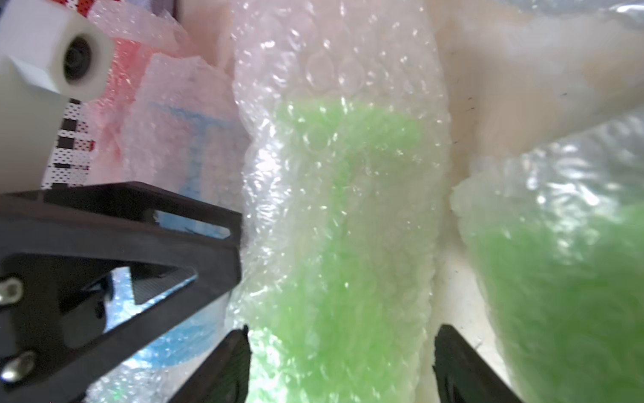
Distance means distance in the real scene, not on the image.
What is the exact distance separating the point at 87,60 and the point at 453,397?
0.621 ft

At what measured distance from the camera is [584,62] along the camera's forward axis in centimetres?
11.3

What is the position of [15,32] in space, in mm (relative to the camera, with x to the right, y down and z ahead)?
(-115, -60, 112)

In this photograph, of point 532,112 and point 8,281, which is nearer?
point 8,281

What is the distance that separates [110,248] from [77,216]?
0.013 metres

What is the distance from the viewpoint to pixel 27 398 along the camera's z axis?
9.1 centimetres

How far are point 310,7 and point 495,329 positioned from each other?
0.150 metres

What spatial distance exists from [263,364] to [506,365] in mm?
107

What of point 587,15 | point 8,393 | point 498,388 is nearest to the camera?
point 498,388

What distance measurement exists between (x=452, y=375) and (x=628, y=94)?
12.1cm

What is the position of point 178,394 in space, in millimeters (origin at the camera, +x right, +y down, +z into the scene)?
(-34, 42, 71)

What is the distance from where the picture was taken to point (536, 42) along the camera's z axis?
0.123 m

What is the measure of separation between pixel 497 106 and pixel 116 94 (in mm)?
305

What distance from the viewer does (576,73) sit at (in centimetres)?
11.5

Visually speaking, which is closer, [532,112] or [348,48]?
[348,48]

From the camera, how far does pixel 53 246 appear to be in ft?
0.300

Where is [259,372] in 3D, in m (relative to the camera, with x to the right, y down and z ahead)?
(-0.025, 0.064, 0.120)

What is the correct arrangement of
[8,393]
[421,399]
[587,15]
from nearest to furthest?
[8,393] → [587,15] → [421,399]

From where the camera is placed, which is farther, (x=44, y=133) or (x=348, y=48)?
(x=44, y=133)

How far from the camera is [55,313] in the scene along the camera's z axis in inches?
3.99

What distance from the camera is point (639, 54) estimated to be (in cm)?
10.2

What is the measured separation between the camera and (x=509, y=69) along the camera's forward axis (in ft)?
0.425

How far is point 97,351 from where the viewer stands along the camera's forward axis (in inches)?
3.92
